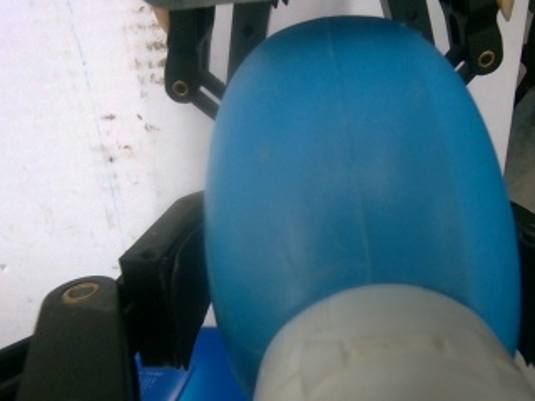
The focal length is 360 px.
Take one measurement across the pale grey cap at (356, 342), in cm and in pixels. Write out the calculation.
Actual size ≈ 3.5 cm
Endpoints: (271, 342), (499, 342)
Size in the image = 499 - 271 = 228 px
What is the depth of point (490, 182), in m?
0.069
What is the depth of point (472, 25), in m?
0.103
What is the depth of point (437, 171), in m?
0.066
